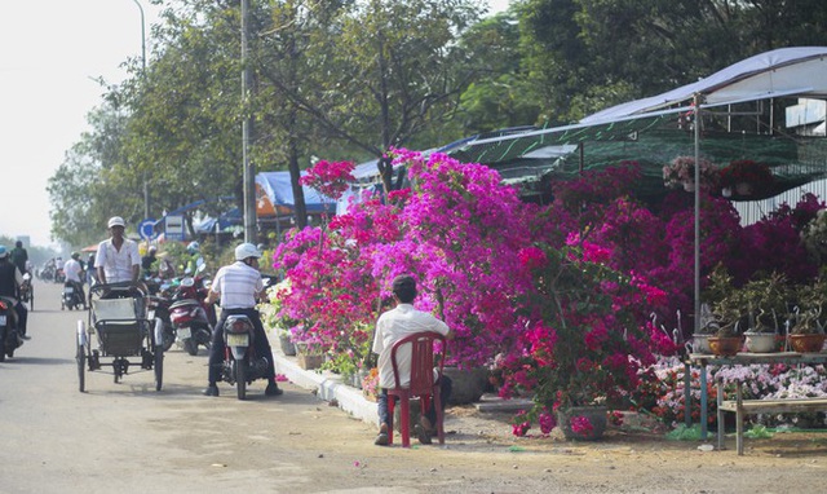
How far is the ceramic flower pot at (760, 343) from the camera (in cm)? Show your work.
Endpoints: (744, 342), (777, 342)
True span: about 26.3 cm
Apparent span = 777 - 744 = 33 px
Focal length: about 1350 px
Depth = focal length * true span / apparent span = 1350 * 26.3 / 33 = 1075.9 cm
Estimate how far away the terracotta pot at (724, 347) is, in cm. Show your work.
Endpoints: (708, 344), (741, 344)
True span: about 25.9 cm
Apparent span = 741 - 708 = 33 px
Depth = focal length * true span / apparent span = 1350 * 25.9 / 33 = 1059.5 cm
